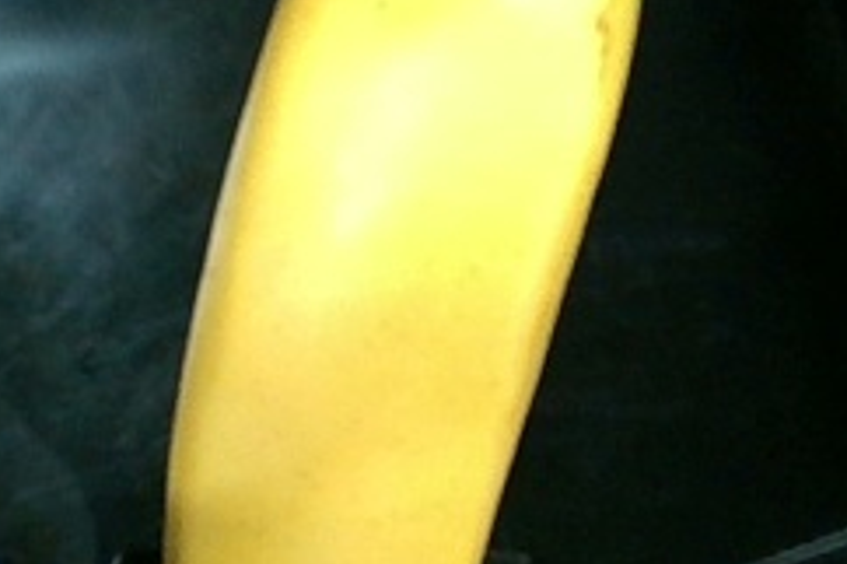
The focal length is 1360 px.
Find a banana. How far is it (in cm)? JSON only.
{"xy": [428, 124], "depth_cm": 12.0}
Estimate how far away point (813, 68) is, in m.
0.198
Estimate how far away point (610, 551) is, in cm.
20.9
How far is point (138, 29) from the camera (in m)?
0.195
